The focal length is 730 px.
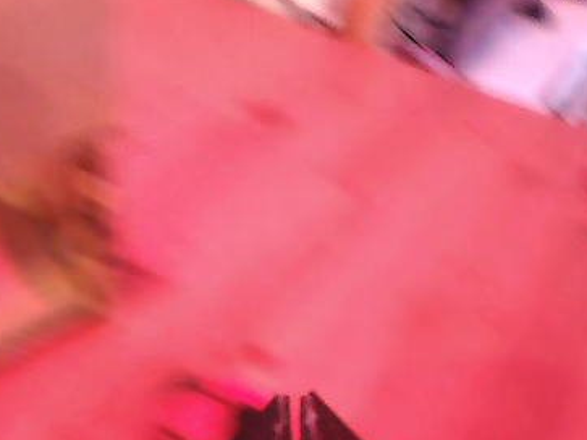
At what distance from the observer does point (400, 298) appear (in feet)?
1.272

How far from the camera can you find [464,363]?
1.168 feet

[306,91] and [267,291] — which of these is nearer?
[267,291]

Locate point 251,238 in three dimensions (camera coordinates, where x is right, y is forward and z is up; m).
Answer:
(-0.024, 0.413, -0.011)

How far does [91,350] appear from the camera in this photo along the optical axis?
33.1 centimetres

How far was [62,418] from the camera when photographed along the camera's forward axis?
0.300 meters

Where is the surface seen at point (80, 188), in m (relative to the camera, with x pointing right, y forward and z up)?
(-0.090, 0.306, 0.013)

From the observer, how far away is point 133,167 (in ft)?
1.490

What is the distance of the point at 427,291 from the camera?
1.297 ft

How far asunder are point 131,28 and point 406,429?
0.436 m

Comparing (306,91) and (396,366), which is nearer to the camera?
(396,366)

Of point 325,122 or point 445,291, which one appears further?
point 325,122

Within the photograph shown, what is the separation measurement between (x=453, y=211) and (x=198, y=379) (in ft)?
0.689

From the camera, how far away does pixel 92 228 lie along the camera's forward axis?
0.328 metres

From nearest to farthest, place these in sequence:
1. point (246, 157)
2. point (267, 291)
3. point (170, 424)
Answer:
point (170, 424) → point (267, 291) → point (246, 157)

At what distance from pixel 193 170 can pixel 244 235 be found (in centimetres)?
7.0

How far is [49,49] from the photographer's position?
23.6 cm

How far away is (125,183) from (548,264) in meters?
0.254

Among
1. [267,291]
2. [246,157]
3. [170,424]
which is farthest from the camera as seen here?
[246,157]

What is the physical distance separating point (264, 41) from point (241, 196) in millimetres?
234

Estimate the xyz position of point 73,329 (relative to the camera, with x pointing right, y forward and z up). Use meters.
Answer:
(-0.104, 0.340, -0.052)

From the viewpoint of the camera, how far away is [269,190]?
1.488 ft

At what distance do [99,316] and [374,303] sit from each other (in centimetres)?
14.1
